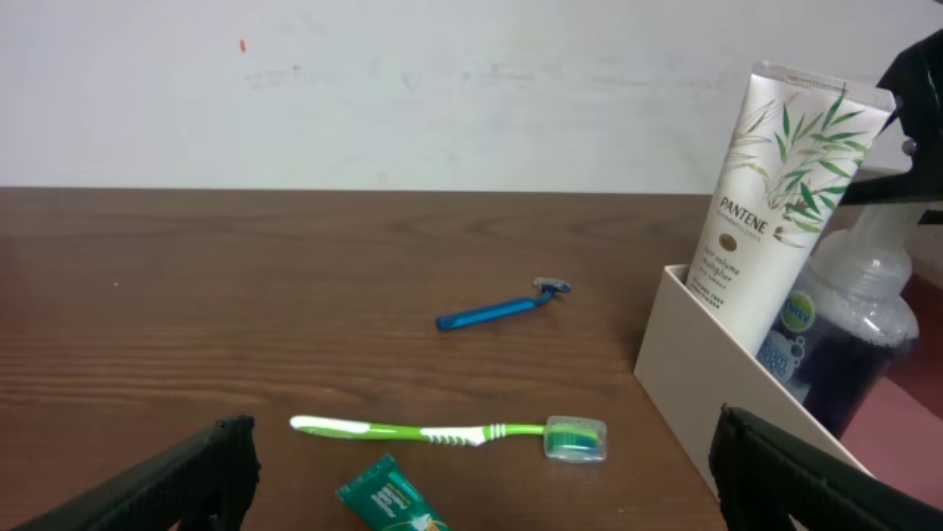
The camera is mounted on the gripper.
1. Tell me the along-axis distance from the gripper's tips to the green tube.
10.2 centimetres.
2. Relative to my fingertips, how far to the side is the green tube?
4.9 centimetres to the left.
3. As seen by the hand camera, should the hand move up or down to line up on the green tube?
Down.
